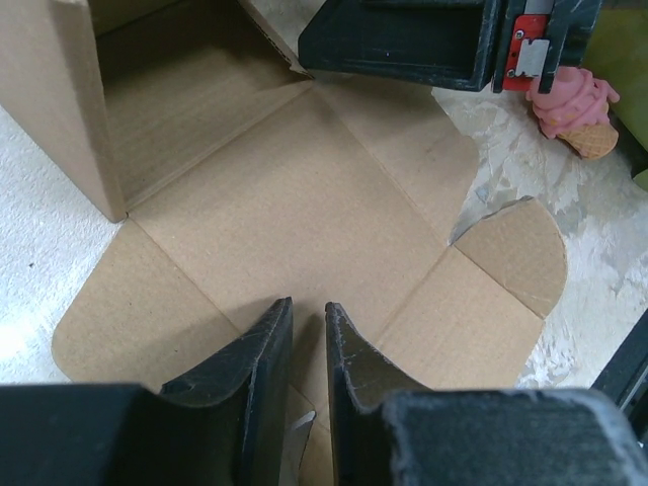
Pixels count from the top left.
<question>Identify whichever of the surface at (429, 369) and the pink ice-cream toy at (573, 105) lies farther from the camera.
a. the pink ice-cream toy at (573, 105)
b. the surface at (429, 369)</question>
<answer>a. the pink ice-cream toy at (573, 105)</answer>
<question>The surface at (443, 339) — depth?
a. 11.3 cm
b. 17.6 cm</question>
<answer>b. 17.6 cm</answer>
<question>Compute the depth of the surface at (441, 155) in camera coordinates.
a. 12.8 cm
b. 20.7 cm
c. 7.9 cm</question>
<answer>b. 20.7 cm</answer>
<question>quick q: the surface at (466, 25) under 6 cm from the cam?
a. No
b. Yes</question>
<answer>a. No</answer>
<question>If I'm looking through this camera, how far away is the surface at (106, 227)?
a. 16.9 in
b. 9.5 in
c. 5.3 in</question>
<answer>c. 5.3 in</answer>
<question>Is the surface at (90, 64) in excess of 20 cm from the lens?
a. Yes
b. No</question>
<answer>b. No</answer>
